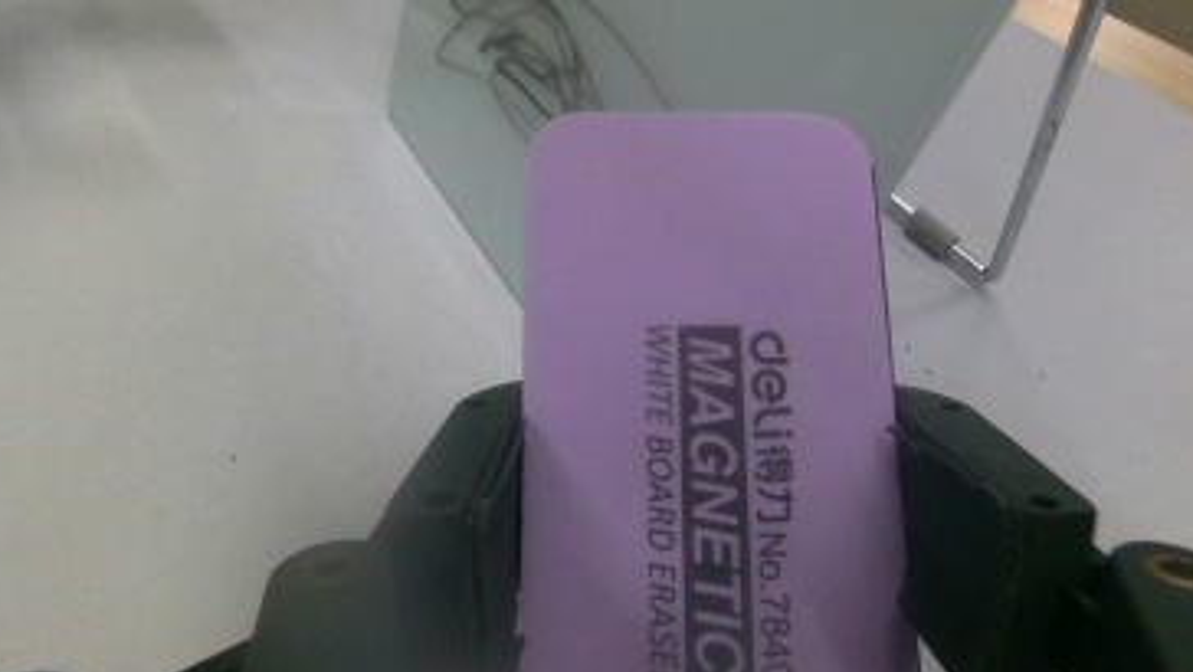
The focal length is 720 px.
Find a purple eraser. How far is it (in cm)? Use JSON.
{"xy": [722, 650], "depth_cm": 8.3}
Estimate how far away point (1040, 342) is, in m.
0.231
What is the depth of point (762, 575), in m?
0.084
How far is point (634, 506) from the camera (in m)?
0.086
